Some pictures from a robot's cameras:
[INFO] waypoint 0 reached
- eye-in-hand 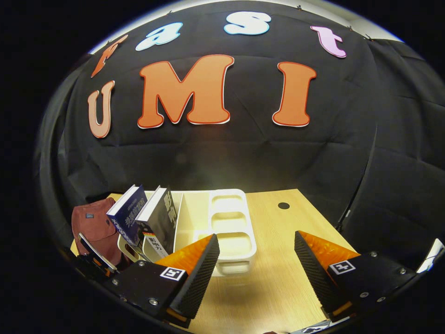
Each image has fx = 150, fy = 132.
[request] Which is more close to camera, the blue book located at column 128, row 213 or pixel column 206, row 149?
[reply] the blue book located at column 128, row 213
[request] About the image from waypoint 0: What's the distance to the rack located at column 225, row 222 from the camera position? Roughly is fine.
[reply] 34 cm
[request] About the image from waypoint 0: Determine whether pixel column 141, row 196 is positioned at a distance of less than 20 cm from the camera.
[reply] no
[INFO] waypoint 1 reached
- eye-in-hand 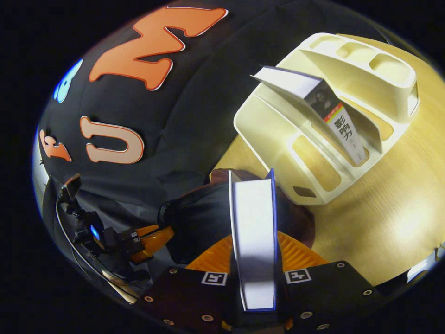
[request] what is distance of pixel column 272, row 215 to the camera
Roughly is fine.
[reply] 9 cm
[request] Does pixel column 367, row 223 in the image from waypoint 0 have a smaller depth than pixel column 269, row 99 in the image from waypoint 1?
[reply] no
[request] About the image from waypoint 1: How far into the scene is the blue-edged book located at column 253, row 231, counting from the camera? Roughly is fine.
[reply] 9 cm
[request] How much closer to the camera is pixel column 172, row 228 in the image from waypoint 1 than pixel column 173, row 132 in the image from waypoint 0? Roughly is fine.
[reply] 28 cm
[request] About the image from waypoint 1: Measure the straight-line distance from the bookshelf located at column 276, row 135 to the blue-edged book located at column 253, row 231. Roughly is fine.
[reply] 32 cm
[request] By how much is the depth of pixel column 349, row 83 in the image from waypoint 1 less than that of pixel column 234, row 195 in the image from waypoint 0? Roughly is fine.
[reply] 24 cm
